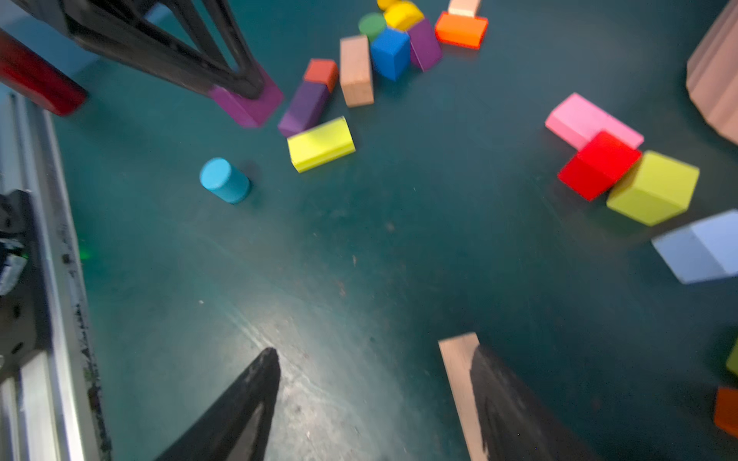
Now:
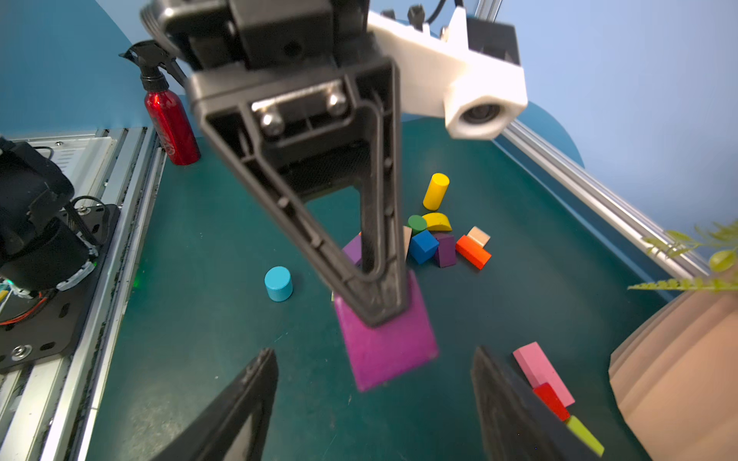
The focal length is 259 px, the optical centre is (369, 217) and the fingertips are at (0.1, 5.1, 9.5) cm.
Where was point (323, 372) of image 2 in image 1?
[315, 247]
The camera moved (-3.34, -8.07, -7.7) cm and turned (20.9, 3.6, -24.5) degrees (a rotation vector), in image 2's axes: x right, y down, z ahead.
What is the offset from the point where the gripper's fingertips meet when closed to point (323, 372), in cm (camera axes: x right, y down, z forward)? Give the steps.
Match in image 1: (315, 247)
Lens distortion: small
Without the rotation = (315, 247) rotated by (-20.9, -3.6, 24.5) degrees = (262, 316)
Parallax in x = 262 - 323 = -61 px
Pixels from centre = 262 - 369 = -107 px
Depth = (focal length * move right - pixels from centre * move ahead) / parallax = (259 * (-3.34) - (-107) * (-7.7)) / (-61) = (-865.06 - 823.9) / (-61) = -1688.96 / (-61) = 27.7 cm
Right of the camera ~ -4.9 cm
Down from the camera ~ 15.5 cm
Offset = (right, down, depth) - fingertips = (-4.9, 15.5, 27.7) - (0.1, 5.1, 9.5) = (-5.0, 10.4, 18.2) cm
Between the fingers? no
